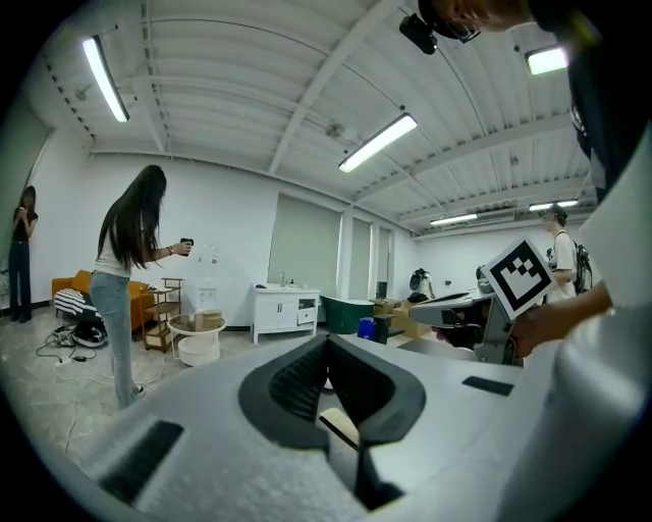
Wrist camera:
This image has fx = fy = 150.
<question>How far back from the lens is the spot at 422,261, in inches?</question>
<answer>198.2 in.</answer>
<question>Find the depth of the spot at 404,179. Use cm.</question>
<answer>236.2 cm.</answer>
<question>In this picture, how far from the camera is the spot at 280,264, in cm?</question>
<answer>284.4 cm.</answer>
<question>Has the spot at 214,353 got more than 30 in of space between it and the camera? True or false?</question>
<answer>True.</answer>
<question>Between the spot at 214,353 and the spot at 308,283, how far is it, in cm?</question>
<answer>209.5 cm.</answer>
